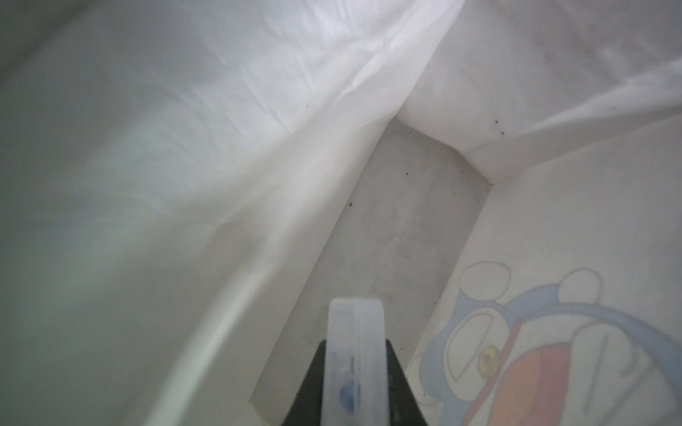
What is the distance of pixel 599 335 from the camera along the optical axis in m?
0.105

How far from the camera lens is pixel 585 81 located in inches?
3.46

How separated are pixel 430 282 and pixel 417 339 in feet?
0.171

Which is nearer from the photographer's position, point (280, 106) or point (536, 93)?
point (280, 106)

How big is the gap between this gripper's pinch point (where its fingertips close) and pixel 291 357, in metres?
0.147

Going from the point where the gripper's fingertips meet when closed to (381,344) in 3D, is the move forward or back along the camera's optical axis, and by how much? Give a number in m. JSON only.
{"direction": "back", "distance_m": 0.022}

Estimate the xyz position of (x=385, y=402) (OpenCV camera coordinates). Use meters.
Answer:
(0.010, 0.048, 0.066)

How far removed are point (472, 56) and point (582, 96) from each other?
4.7 cm

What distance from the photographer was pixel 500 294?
16.8 centimetres

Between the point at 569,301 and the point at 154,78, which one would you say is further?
the point at 569,301

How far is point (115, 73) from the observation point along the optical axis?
0.043 metres

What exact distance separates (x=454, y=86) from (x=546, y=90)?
47mm

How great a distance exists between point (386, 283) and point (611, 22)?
0.641 feet

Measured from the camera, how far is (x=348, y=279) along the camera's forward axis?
0.222 meters

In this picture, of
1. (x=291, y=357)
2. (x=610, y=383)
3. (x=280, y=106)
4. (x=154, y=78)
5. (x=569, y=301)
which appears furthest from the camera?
(x=291, y=357)

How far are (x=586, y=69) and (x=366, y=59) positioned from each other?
3.14 inches

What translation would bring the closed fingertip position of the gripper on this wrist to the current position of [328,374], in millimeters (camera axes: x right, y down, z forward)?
(-6, -8, -27)

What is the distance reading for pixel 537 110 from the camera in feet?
0.366

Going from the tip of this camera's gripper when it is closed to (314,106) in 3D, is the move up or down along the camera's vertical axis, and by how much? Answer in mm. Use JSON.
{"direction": "up", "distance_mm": 83}

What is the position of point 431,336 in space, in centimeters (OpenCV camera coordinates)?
(7.5, 10.1, 21.6)

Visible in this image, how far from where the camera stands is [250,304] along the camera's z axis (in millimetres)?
155

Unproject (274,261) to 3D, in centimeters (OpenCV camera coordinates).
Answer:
(-5.0, 2.8, 16.1)

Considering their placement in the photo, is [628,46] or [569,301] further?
[569,301]

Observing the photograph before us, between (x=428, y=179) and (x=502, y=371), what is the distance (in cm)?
15.2

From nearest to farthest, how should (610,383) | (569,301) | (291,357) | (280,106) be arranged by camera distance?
1. (280,106)
2. (610,383)
3. (569,301)
4. (291,357)

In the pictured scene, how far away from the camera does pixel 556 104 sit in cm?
10.3

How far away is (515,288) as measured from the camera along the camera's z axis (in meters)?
0.158
